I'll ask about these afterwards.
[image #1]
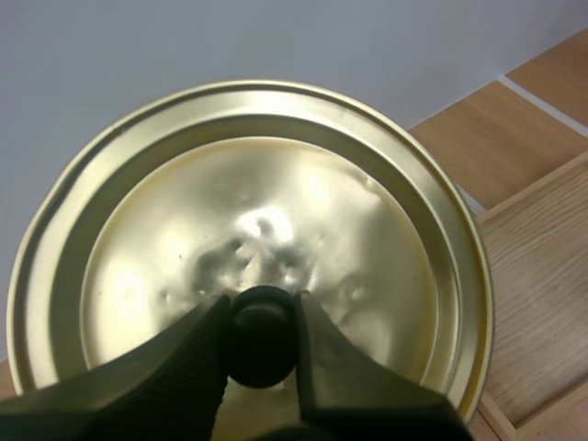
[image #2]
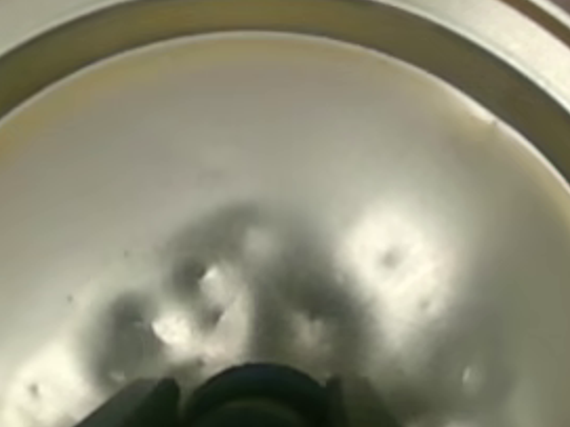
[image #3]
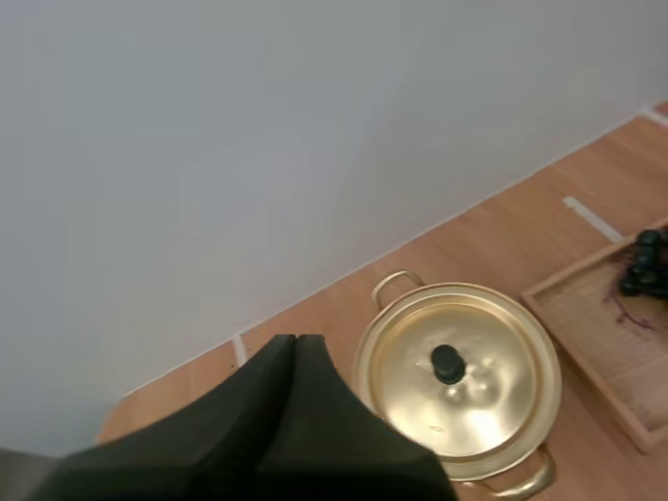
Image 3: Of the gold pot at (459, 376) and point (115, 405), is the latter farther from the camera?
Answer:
yes
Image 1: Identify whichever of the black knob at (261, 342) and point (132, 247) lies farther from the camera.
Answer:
Point (132, 247) is more distant.
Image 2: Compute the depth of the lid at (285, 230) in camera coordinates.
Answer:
Estimated at 14 centimetres.
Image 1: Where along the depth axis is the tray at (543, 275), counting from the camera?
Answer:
33 centimetres.
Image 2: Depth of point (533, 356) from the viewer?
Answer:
I'd say 14 centimetres.
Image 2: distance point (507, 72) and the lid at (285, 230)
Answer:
I get 5 centimetres.
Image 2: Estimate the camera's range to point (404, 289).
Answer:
Its depth is about 14 centimetres.
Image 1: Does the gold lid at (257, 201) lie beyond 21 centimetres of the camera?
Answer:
no
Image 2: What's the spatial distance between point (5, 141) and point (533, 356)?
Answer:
10 centimetres or so.
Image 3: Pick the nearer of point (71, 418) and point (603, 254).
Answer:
Point (603, 254), by the look of it.
